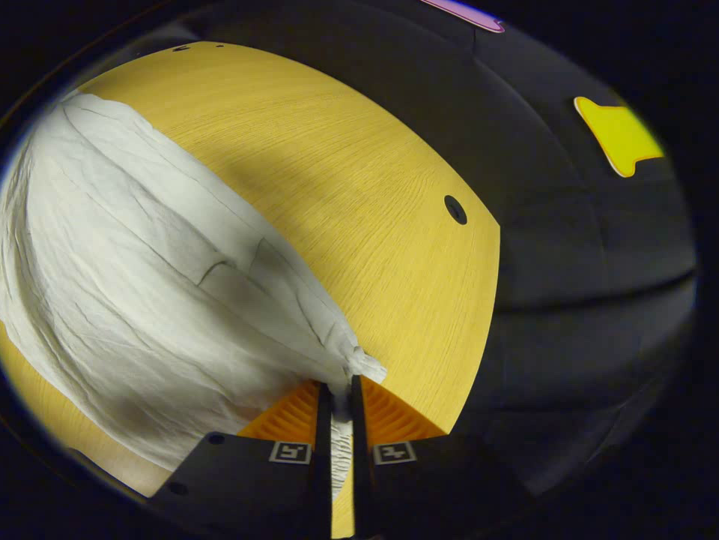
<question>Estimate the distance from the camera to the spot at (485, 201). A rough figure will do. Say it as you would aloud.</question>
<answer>Forty-six centimetres.</answer>
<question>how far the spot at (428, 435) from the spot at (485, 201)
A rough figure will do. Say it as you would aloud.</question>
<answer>Fifty-three centimetres.</answer>
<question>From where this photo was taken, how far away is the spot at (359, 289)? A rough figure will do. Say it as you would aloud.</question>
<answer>Nineteen centimetres.</answer>
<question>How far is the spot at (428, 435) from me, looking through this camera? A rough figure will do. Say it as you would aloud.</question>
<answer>Seven centimetres.</answer>
